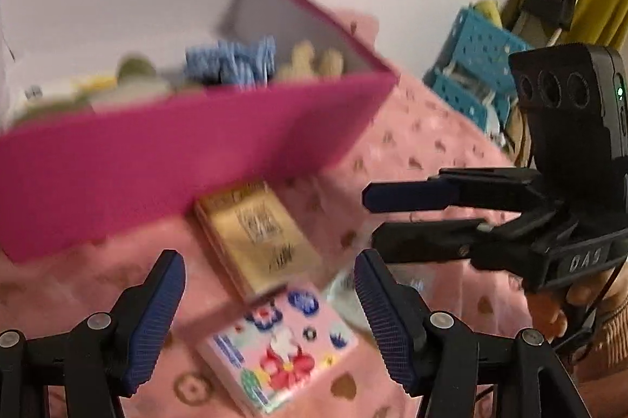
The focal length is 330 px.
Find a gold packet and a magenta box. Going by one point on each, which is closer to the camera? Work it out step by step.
Gold packet: pixel (261, 246), depth ≈ 19.7 cm
Magenta box: pixel (53, 185), depth ≈ 13.3 cm
Depths: 13.3 < 19.7
Answer: magenta box
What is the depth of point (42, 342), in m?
0.063
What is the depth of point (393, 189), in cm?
18.3
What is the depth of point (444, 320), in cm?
7.1
